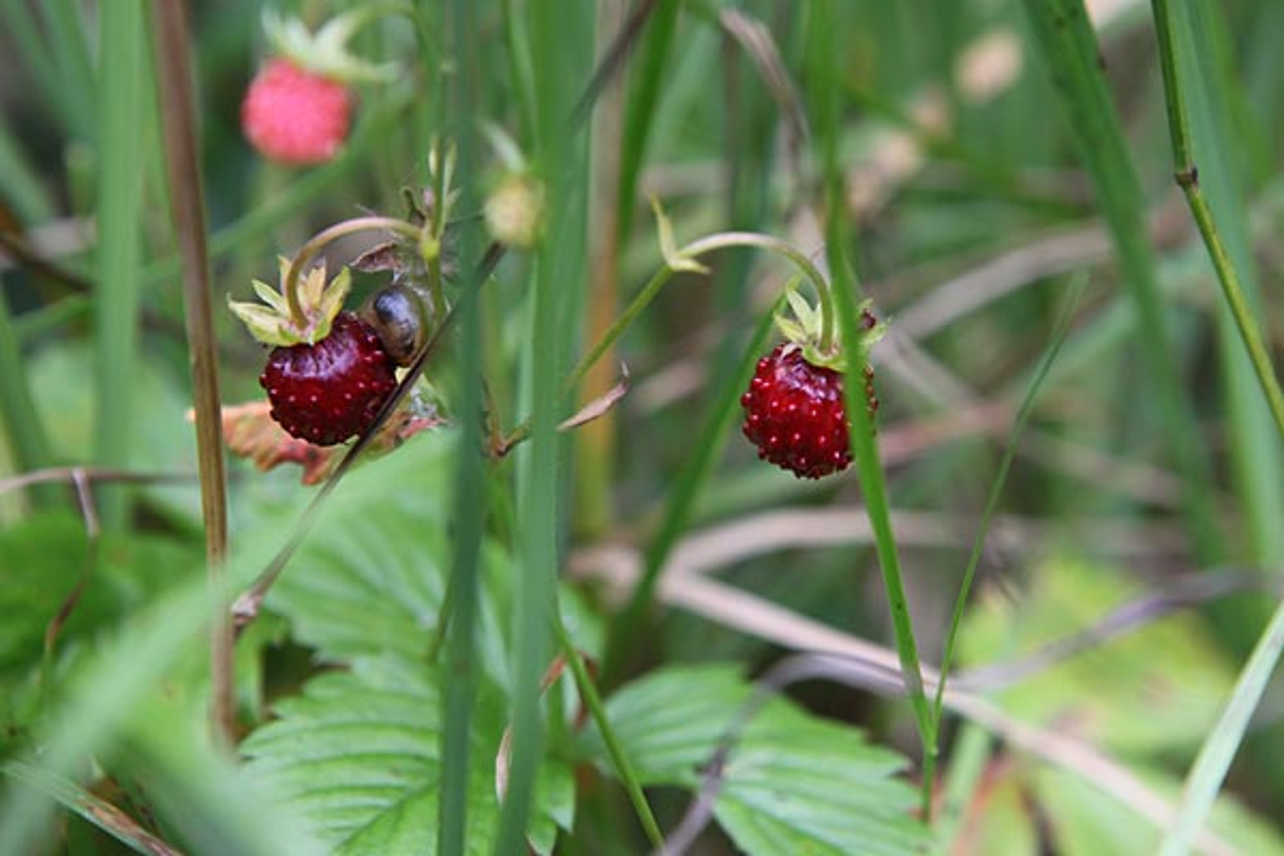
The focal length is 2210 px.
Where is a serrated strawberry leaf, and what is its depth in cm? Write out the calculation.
Position in the image: (388, 762)
Endpoints: (255, 732), (572, 809)
Size in the image = √((572 − 255)² + (809 − 732)²) = 326 px
Physical size ≈ 2.8 cm
Distance from the camera = focal length × physical size ÷ size in the image = 2210 × 2.8 ÷ 326 = 19.0 cm
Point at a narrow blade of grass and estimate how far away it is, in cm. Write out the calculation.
Position in the image: (998, 493)
Endpoints: (934, 715), (1079, 287)
Size in the image = √((1079 − 934)² + (715 − 287)²) = 452 px
Physical size ≈ 3.5 cm
Distance from the camera = focal length × physical size ÷ size in the image = 2210 × 3.5 ÷ 452 = 17.1 cm
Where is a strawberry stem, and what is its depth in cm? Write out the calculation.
Position in the image: (690, 264)
Endpoints: (568, 375), (812, 264)
Size in the image = √((812 − 568)² + (375 − 264)²) = 268 px
Physical size ≈ 2.1 cm
Distance from the camera = focal length × physical size ÷ size in the image = 2210 × 2.1 ÷ 268 = 17.3 cm
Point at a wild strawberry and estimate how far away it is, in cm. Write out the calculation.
Position in the image: (317, 356)
Endpoints: (281, 260), (352, 435)
Size in the image = √((352 − 281)² + (435 − 260)²) = 189 px
Physical size ≈ 1.5 cm
Distance from the camera = focal length × physical size ÷ size in the image = 2210 × 1.5 ÷ 189 = 17.5 cm
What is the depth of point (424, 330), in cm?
17.2
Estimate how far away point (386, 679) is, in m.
0.203
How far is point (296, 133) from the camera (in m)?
0.238
